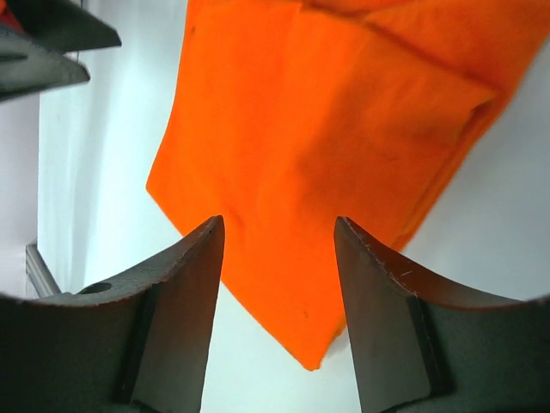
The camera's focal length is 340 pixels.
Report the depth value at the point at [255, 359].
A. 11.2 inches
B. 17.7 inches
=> A.
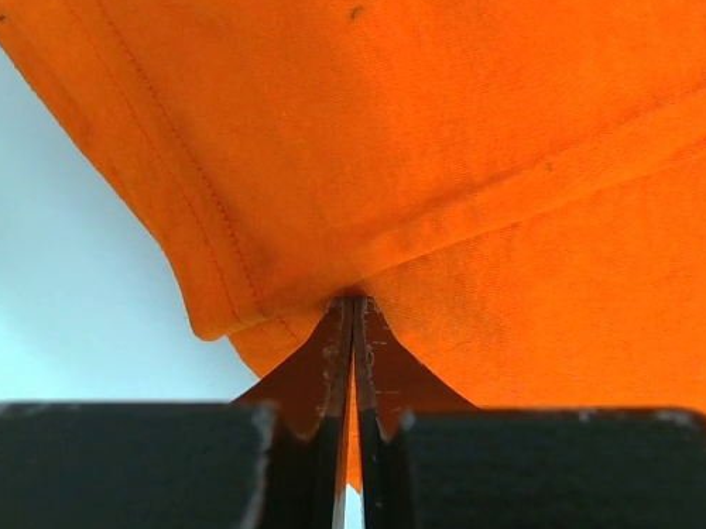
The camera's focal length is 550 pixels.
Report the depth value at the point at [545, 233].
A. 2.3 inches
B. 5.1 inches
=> B.
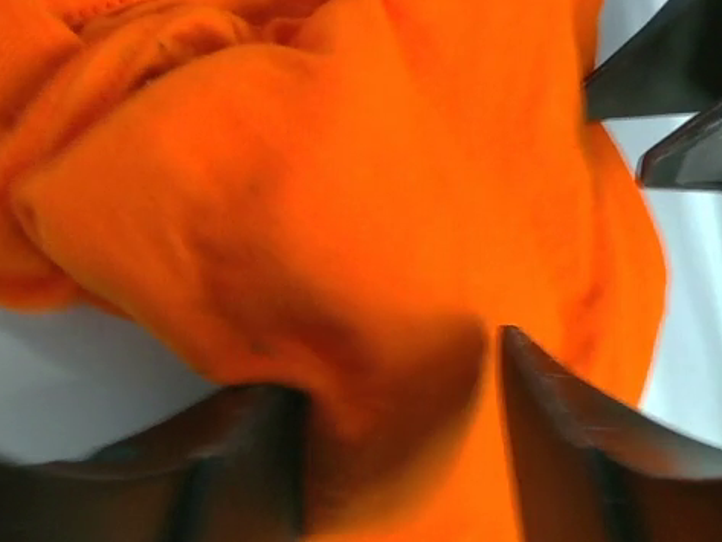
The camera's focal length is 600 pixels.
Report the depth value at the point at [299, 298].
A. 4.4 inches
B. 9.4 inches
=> A.
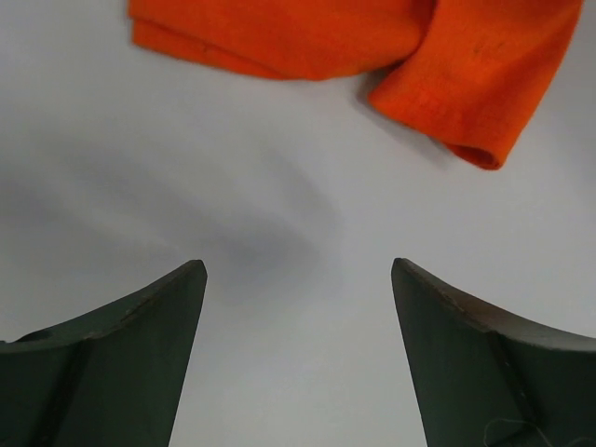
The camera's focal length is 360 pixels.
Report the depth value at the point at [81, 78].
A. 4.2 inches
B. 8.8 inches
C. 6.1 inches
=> C.
